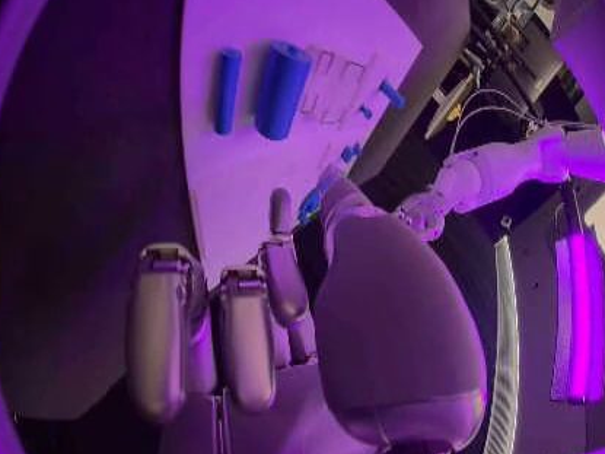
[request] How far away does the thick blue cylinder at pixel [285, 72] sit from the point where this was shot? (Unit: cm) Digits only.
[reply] 11.2
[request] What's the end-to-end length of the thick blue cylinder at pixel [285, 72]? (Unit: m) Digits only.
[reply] 0.062
